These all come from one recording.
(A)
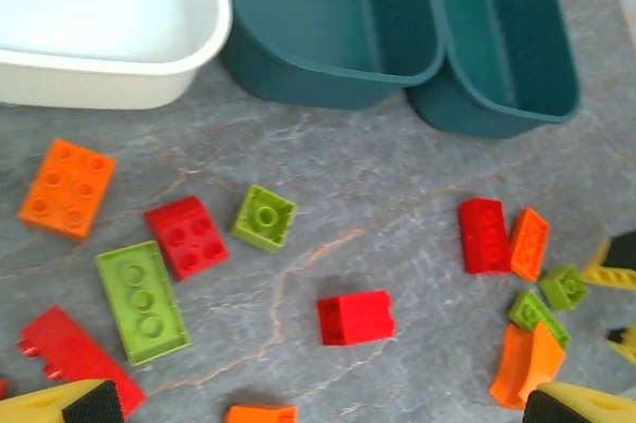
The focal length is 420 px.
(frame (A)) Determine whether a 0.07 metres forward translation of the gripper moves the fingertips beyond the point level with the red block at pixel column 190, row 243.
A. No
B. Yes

A.

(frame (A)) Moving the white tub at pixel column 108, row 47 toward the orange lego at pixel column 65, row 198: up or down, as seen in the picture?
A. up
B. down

B.

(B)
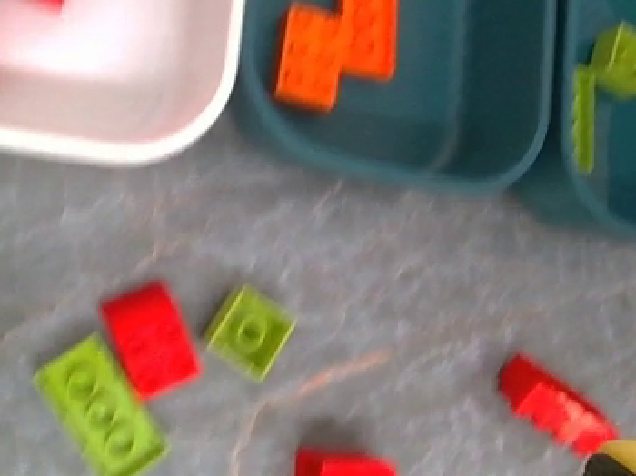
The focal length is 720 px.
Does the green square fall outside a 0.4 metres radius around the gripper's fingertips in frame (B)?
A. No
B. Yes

A.

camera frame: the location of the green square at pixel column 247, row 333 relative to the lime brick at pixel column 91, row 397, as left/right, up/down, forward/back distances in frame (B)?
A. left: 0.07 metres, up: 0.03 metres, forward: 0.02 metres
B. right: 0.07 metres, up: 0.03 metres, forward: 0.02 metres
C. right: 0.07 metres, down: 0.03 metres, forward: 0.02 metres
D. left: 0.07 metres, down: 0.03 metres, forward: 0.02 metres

B.

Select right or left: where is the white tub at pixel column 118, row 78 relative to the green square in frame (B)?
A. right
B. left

B.

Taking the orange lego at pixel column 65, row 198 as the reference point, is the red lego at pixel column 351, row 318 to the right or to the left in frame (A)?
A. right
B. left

A.

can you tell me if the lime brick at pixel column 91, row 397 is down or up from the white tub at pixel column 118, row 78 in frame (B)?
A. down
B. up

A.

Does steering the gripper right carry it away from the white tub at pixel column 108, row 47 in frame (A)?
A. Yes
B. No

A.

